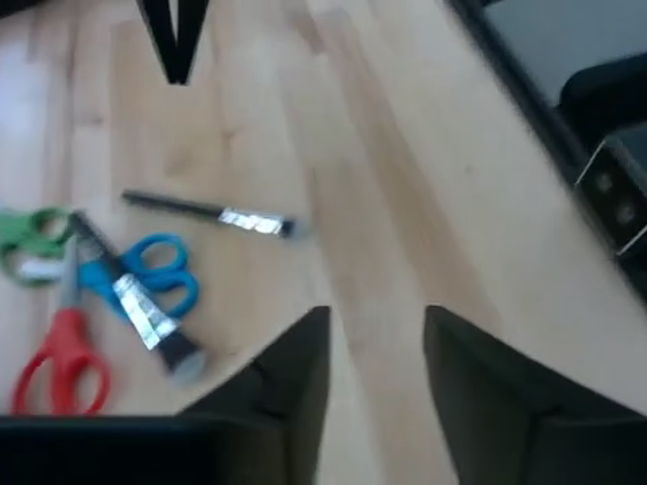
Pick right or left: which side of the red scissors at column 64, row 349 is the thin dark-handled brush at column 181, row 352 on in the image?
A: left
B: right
B

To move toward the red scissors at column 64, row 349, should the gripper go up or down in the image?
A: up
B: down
B

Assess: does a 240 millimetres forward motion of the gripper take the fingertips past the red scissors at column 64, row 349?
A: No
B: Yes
B

